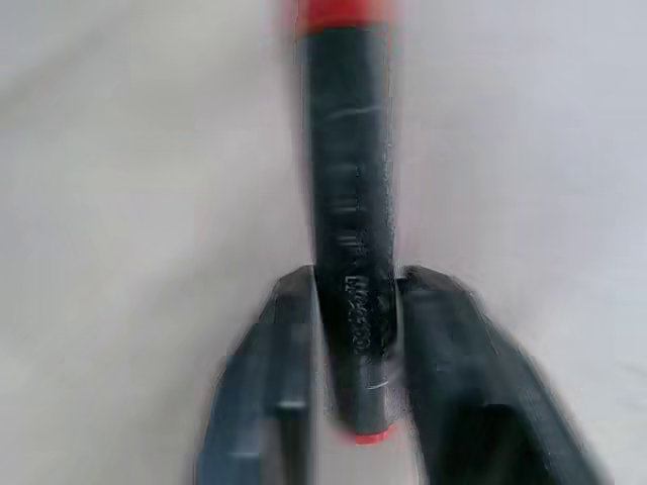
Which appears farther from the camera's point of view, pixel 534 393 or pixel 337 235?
pixel 337 235

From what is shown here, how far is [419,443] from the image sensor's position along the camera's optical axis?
71 millimetres

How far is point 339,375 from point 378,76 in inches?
2.56

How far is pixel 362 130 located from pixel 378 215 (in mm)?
17

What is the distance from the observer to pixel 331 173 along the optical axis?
0.079 m

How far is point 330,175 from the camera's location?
0.260ft

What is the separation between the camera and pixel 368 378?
8.9cm

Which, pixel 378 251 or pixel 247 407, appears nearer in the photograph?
pixel 247 407

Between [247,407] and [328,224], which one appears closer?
[247,407]

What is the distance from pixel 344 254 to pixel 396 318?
0.060ft

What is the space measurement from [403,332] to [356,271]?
0.016 m

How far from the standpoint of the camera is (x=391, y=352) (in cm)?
8.8

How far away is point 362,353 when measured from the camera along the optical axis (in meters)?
0.087

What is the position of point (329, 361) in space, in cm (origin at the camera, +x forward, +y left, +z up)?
(9.3, -0.3, -2.8)

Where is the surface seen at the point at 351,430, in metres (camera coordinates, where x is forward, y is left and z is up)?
(0.096, -0.008, -0.045)

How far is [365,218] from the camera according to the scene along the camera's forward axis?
80mm

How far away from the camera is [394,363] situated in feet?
0.291

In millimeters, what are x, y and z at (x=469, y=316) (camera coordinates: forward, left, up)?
(69, -26, -13)

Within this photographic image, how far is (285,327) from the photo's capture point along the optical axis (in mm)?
69

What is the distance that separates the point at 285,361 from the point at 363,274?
27mm

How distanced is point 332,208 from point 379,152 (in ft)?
0.048
